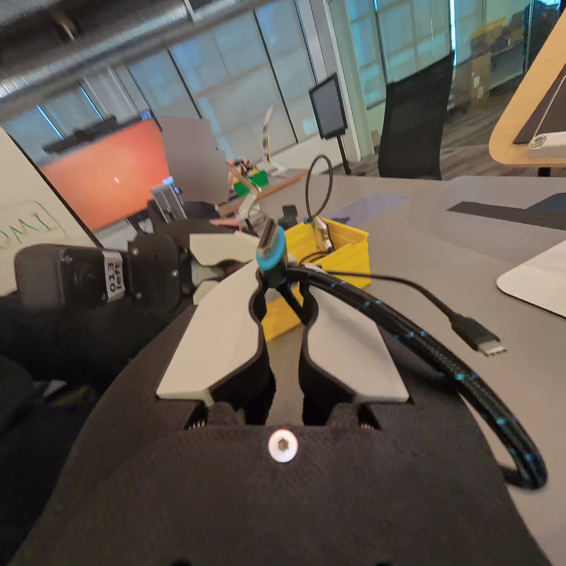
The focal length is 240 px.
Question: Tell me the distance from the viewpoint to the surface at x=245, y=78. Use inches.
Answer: 164.0 inches

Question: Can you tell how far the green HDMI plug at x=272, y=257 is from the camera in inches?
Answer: 3.9 inches

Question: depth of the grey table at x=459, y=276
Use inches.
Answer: 14.9 inches

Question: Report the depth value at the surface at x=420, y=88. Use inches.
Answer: 41.3 inches

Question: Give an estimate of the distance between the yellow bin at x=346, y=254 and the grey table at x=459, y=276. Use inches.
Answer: 7.1 inches

